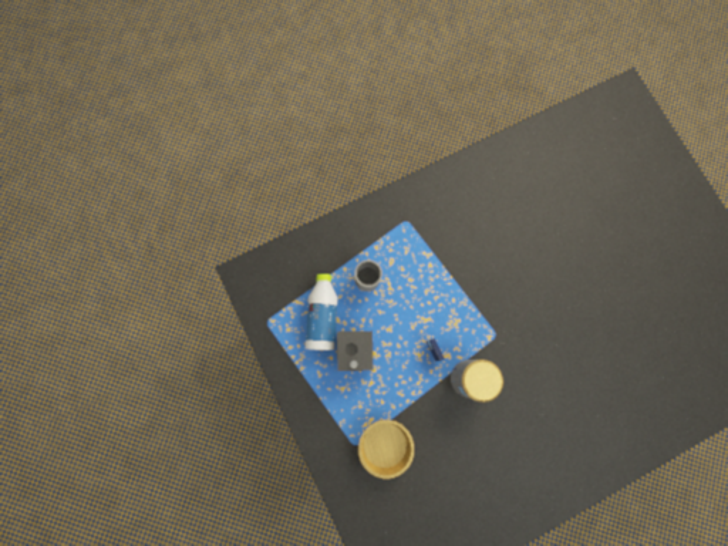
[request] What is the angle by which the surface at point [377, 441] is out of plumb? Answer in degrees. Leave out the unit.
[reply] 90
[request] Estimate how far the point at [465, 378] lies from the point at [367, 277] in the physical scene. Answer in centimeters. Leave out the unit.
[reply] 28.2
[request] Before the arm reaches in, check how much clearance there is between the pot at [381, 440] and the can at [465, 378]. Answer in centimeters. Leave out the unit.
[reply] 12.3
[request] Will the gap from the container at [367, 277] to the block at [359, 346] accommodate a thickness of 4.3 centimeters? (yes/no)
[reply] yes
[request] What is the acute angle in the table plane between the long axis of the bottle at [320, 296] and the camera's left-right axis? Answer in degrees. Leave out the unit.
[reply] 87
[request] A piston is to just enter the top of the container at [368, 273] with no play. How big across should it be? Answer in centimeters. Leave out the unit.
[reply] 4.7
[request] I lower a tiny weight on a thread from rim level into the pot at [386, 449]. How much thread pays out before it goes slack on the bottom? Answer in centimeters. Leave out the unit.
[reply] 3.9
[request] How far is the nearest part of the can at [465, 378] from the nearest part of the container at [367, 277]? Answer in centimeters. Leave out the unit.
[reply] 22.2
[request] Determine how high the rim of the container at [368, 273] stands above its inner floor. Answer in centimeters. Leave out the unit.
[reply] 6.0
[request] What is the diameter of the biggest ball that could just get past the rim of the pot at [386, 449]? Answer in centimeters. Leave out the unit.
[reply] 9.4
